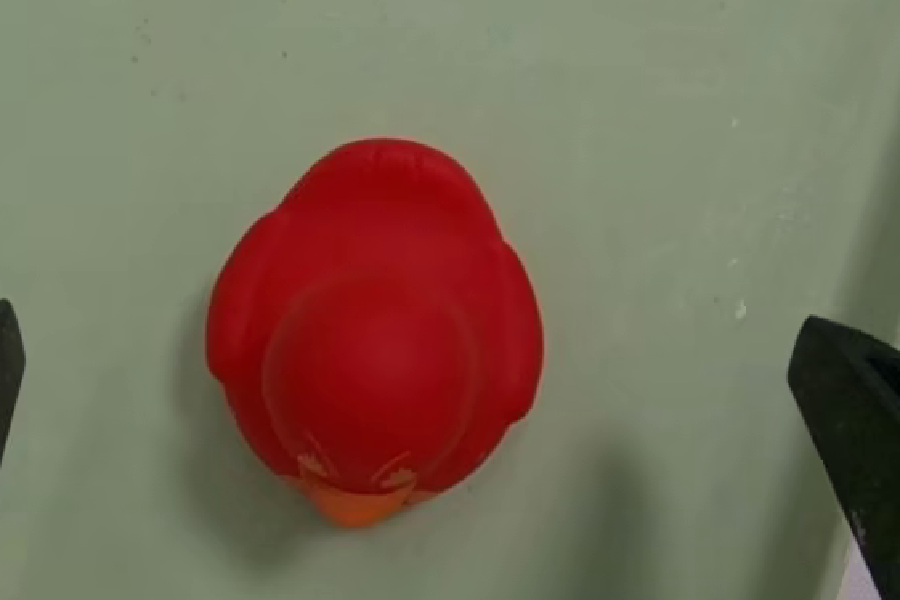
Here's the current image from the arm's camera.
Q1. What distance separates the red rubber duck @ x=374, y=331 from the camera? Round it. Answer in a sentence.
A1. I'd say 12cm.

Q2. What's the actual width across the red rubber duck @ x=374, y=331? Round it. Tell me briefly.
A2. About 4cm, judging by the image.

